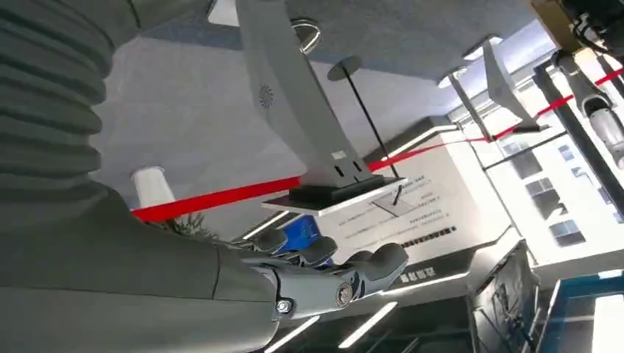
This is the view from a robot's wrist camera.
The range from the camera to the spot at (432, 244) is 5.56 meters.
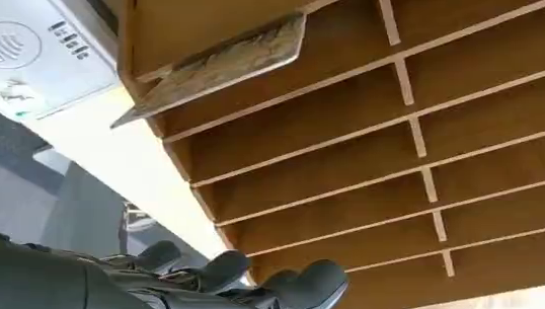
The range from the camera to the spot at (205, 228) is 0.45 meters.
